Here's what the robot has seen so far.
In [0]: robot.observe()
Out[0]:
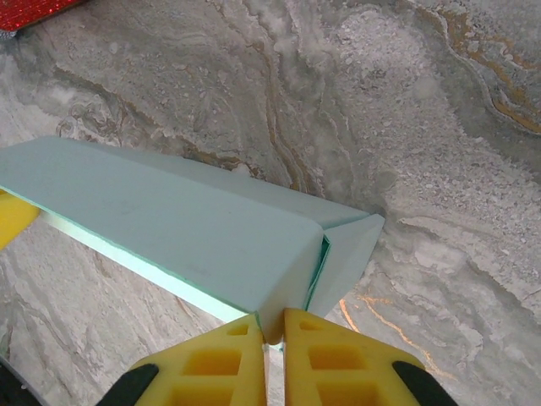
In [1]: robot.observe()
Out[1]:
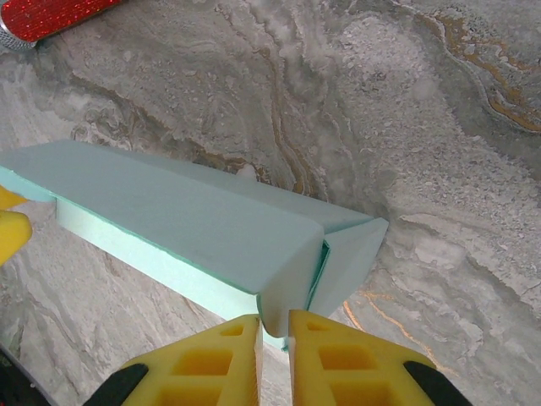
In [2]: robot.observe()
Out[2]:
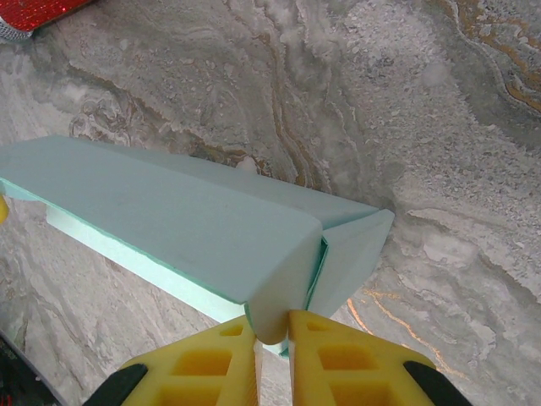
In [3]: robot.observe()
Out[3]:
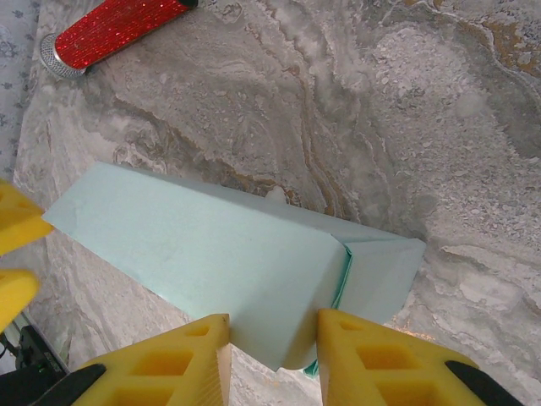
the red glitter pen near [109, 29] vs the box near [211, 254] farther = red glitter pen
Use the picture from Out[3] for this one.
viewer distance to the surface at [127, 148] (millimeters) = 348
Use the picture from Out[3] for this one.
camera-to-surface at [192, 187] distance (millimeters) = 143
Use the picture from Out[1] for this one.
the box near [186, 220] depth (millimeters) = 120
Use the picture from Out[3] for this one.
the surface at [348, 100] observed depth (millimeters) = 205
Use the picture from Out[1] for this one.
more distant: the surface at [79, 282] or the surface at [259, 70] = surface at [79, 282]
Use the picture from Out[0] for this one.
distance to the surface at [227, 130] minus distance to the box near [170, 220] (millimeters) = 120
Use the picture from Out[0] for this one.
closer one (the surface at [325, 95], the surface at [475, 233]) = surface at [475, 233]
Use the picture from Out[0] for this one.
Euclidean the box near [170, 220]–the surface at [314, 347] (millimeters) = 70
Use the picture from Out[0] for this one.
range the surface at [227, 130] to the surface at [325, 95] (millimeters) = 75
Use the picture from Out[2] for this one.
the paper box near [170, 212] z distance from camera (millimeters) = 106
